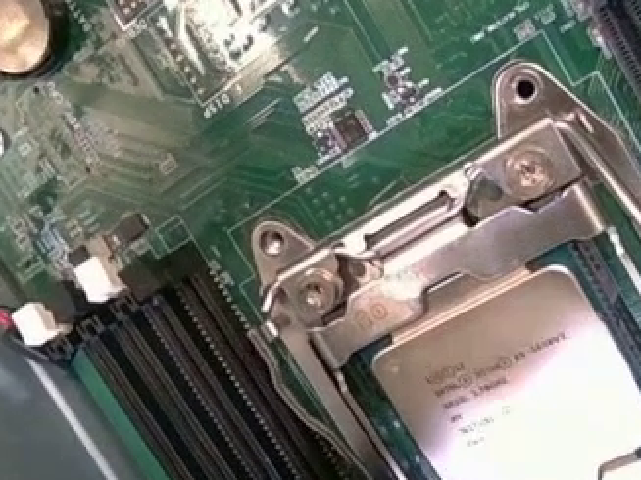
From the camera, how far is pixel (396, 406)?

15.3cm

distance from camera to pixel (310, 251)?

15.5cm

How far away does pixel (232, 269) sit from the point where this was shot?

16.6cm

